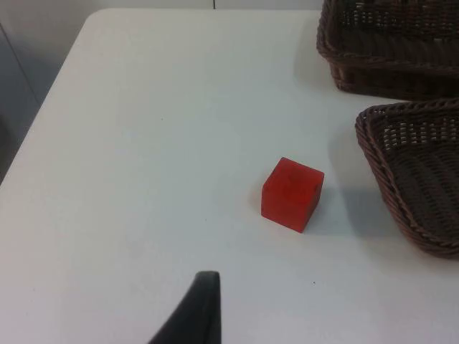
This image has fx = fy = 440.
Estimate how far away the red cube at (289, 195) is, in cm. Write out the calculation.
Actual span ≈ 6.6 cm
Opposite edges: (278, 223), (303, 165)
Apparent span = √((303 − 278)² + (223 − 165)²) = 63 px
Depth = focal length × actual span / apparent span = 440 × 6.6 / 63 = 46.1 cm
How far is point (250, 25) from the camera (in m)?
0.721
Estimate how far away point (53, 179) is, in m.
0.515
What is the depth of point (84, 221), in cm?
47.6
